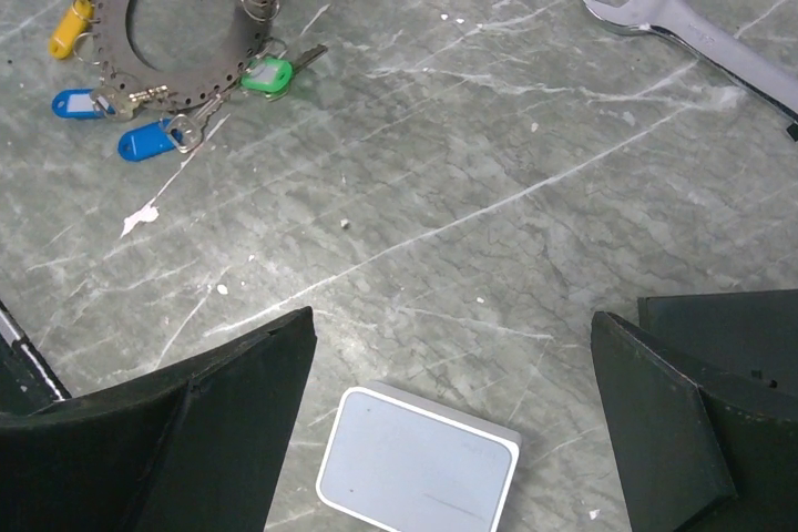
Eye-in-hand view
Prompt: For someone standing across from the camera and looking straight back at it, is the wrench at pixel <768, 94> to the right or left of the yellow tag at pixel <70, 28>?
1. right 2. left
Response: 2.

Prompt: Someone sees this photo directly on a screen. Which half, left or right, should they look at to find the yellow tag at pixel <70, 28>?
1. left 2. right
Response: 1.

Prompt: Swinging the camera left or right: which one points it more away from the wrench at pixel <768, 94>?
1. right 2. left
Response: 2.

